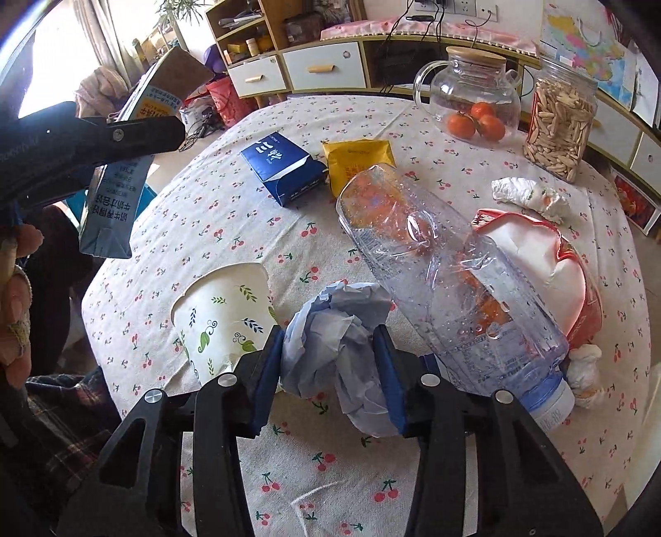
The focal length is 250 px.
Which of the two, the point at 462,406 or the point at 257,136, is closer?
the point at 462,406

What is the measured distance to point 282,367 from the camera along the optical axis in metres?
0.10

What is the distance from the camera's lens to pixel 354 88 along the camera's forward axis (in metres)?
0.80

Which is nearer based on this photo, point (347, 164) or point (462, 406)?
point (462, 406)

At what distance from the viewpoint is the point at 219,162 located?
37.3 centimetres

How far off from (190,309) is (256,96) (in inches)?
53.38

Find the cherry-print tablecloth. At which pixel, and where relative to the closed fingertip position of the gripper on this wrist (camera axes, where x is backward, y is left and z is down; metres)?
(207, 215), offset (-0.159, 0.156, -0.105)

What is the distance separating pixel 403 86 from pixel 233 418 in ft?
3.28

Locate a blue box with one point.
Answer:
[281, 165]

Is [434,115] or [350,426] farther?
[434,115]

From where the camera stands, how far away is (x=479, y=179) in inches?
9.11

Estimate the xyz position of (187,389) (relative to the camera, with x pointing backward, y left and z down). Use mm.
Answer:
(-163, 114, 95)

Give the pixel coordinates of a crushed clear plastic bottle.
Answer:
[446,289]

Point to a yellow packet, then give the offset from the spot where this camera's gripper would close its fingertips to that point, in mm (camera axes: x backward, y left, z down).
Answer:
(357, 163), offset (-118, -27, -146)

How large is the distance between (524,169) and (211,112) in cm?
182.4

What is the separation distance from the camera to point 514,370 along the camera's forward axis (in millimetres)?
111

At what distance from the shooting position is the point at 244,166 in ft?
1.11

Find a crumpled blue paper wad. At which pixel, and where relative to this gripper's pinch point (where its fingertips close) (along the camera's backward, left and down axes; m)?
[335, 347], offset (0.027, -0.001, -0.004)

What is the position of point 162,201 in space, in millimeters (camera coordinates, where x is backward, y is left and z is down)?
(-358, 290, -118)

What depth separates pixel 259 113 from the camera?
19.10 inches

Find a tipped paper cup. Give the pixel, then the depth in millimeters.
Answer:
[219,318], 137 millimeters

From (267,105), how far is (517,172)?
4.428ft

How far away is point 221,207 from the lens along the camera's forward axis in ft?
0.95
